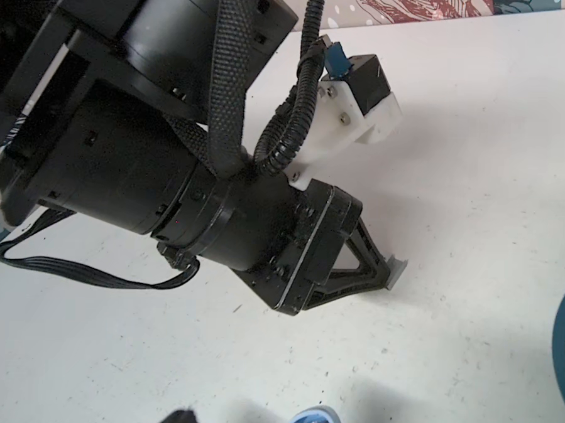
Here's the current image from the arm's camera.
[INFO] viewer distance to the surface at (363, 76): 0.25 meters
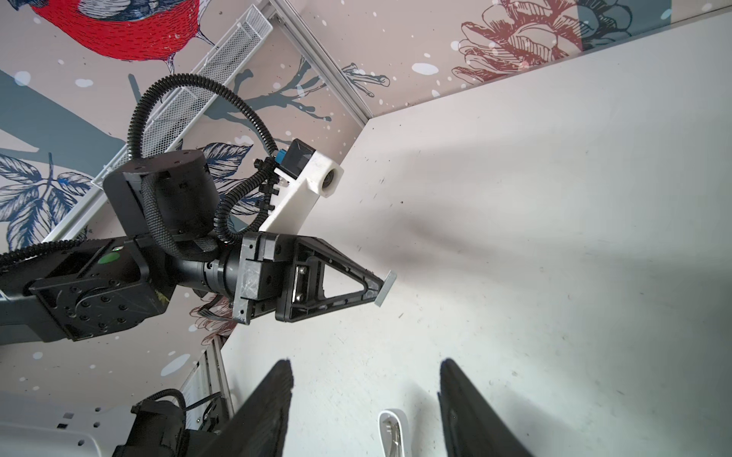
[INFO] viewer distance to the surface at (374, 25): 0.57 meters
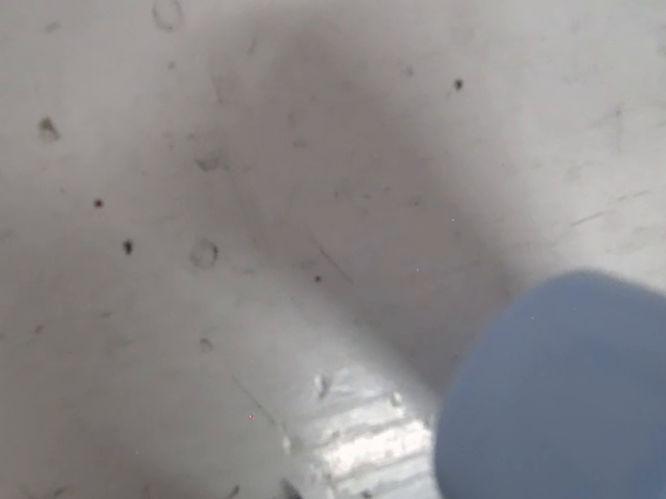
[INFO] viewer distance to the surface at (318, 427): 0.09 meters
